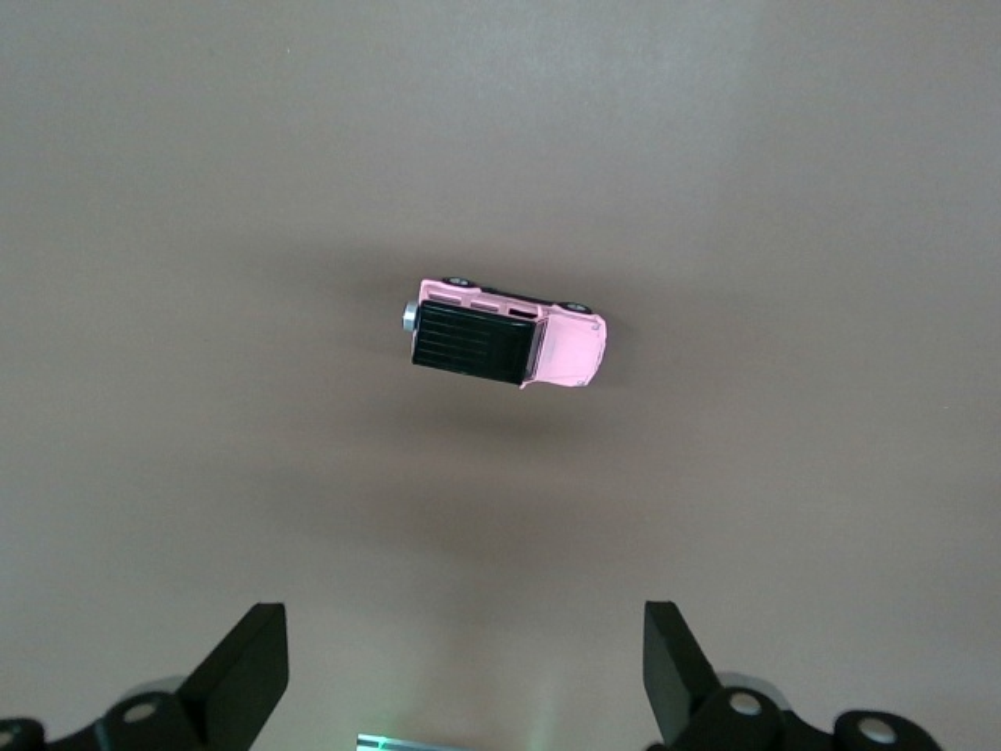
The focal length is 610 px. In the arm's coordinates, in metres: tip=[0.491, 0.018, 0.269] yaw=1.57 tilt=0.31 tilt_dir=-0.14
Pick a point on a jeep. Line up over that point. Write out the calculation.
Jeep: at (504, 335)
Going straight down, the gripper lands at: (502, 340)
Error right in the picture ≈ 0.001 m
Error up in the picture ≈ 0.003 m
Picture right, in the arm's axes = (cos(yaw), sin(yaw)) = (cos(1.57), sin(1.57)) = (0.001, 1.000)
Picture up, in the arm's axes = (-sin(yaw), cos(yaw)) = (-1.000, 0.001)
Move = error right × picture right + error up × picture up = 0.001 × (0.001, 1.000) + 0.003 × (-1.000, 0.001) = (-0.003, 0.001) m
Target = tip + move = (0.491, 0.018) + (-0.003, 0.001) = (0.488, 0.019) m
Distance to move = √((-0.003)² + 0.001²) = 0.003 m
Lined up before moving (within 0.02 m)? 0.003 < 0.02, so yes
